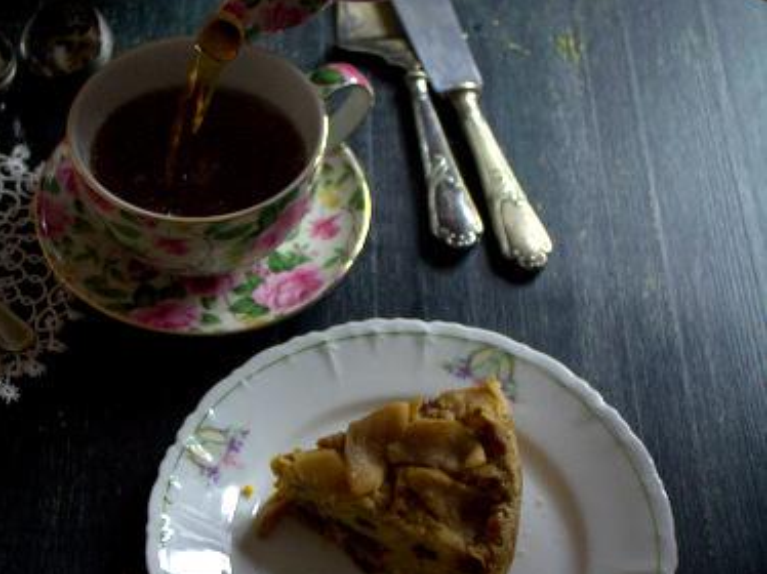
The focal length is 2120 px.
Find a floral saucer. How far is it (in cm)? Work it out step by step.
Location: (212, 294)
Edges: (48, 261), (359, 249)
Apparent size = √((359 − 48)² + (261 − 249)²) = 311 px
Actual size ≈ 13.2 cm
Distance from the camera = focal length × actual size ÷ apparent size = 2120 × 13.2 ÷ 311 = 90.0 cm
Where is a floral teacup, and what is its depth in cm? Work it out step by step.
Location: (236, 228)
Edges: (81, 195), (372, 103)
Apparent size = √((372 − 81)² + (195 − 103)²) = 305 px
Actual size ≈ 12.7 cm
Distance from the camera = focal length × actual size ÷ apparent size = 2120 × 12.7 ÷ 305 = 88.3 cm
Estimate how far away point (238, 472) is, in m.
0.831
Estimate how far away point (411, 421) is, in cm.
81.7
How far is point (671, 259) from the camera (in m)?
0.935
